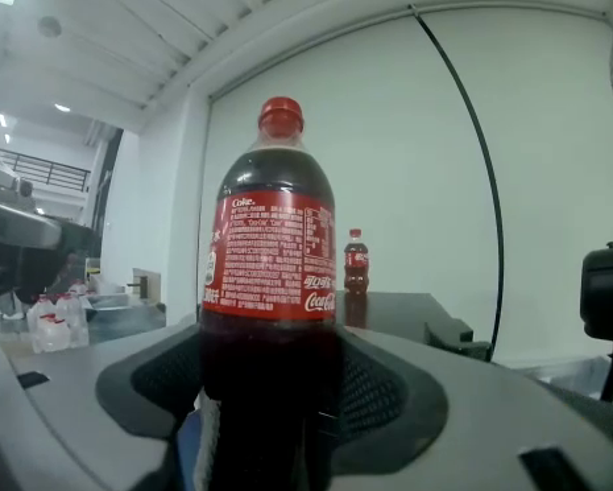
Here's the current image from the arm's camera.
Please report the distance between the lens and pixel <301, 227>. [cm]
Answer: 9 cm
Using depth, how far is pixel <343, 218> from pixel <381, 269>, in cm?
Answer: 28 cm
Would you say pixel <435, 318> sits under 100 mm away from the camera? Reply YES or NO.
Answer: NO
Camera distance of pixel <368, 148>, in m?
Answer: 0.86 m
